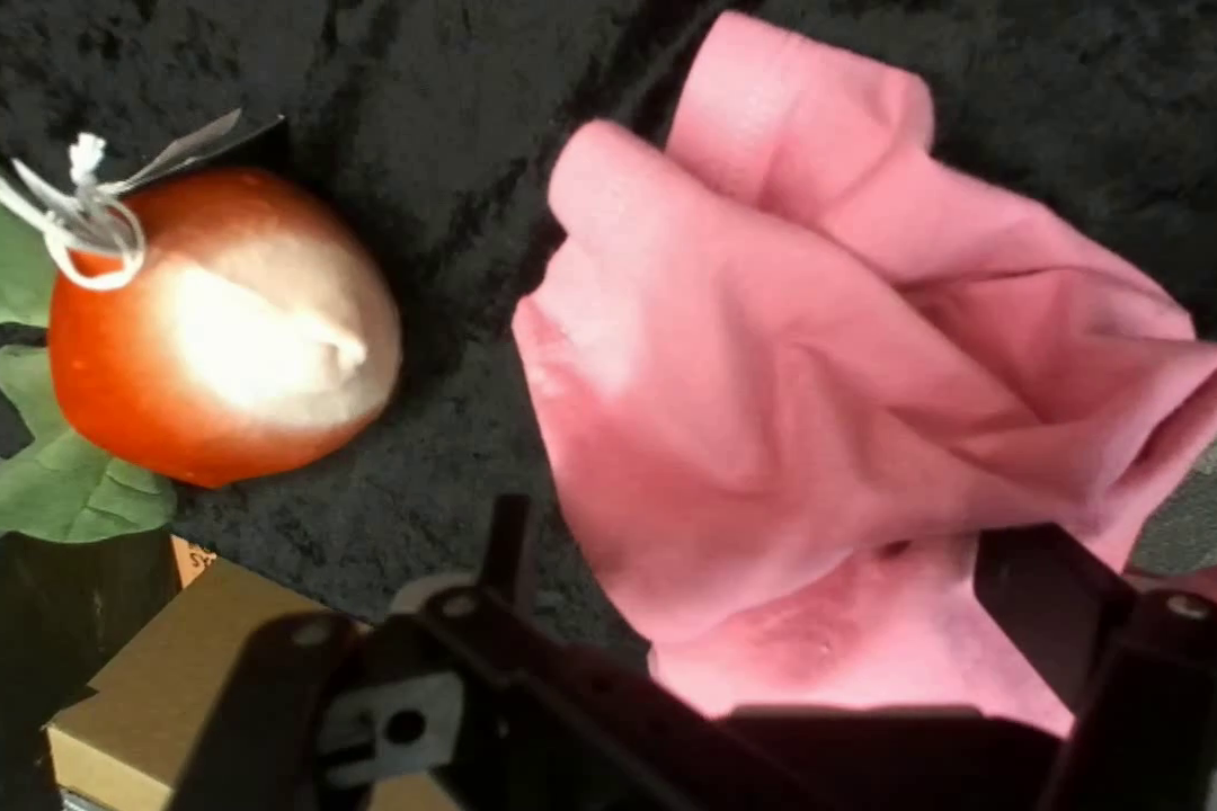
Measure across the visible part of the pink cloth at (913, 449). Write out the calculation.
Real size ≈ 12.3 cm
Endpoints: (550, 260), (1129, 561)
Apparent size = √((1129 − 550)² + (561 − 260)²) = 653 px
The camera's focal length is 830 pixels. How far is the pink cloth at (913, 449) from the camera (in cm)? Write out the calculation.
Distance = focal length × real size ÷ apparent size = 830 × 12.3 ÷ 653 = 15.6 cm
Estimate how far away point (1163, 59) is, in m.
0.161
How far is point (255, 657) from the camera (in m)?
0.103
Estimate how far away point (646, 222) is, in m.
0.156
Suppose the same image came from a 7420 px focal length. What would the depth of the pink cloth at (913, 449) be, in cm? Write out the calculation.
Distance = focal length × real size ÷ apparent size = 7420 × 12.3 ÷ 653 = 139.8 cm
